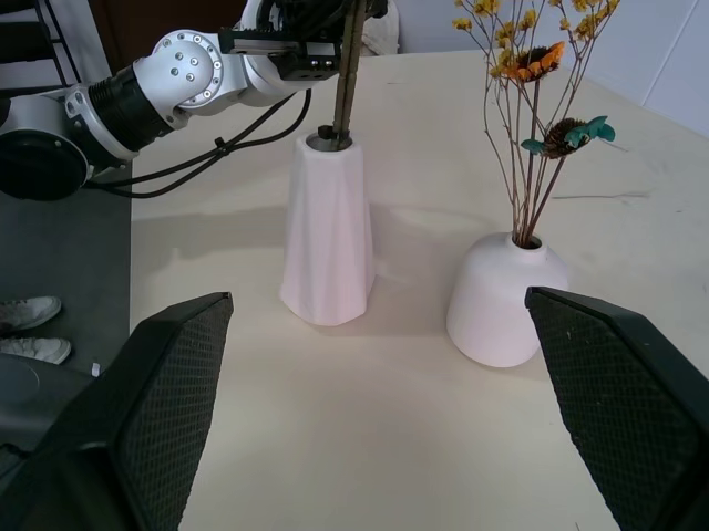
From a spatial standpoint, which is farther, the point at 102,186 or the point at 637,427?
the point at 102,186

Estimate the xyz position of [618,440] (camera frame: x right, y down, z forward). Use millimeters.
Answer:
(45, 29, 69)

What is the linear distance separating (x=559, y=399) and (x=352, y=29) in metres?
0.22

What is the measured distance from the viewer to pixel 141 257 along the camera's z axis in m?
0.40

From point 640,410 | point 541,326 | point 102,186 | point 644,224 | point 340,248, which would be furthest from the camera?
point 644,224

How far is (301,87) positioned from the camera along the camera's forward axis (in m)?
0.32

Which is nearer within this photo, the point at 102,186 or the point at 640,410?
the point at 640,410

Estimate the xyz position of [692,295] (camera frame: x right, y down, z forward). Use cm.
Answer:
(33.7, 3.2, 40.6)

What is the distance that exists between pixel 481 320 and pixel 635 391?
0.26 metres

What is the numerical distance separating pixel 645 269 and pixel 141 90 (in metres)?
0.49

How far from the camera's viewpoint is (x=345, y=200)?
29.4cm

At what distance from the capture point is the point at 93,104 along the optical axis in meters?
0.32

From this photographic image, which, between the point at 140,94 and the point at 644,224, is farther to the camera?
the point at 644,224

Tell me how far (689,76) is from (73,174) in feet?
2.80

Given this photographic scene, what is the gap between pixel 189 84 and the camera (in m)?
0.32

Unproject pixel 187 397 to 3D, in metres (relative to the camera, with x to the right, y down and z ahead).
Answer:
(-0.027, 0.023, 0.074)

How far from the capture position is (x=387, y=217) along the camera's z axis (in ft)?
1.54

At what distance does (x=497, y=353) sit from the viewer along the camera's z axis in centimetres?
32.2

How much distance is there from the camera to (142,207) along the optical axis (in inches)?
17.87

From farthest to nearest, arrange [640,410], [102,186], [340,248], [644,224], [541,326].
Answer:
[644,224] > [102,186] > [340,248] > [541,326] > [640,410]

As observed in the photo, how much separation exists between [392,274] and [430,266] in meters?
0.04

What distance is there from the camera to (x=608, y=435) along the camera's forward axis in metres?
0.07

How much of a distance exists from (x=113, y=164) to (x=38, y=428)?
287 millimetres
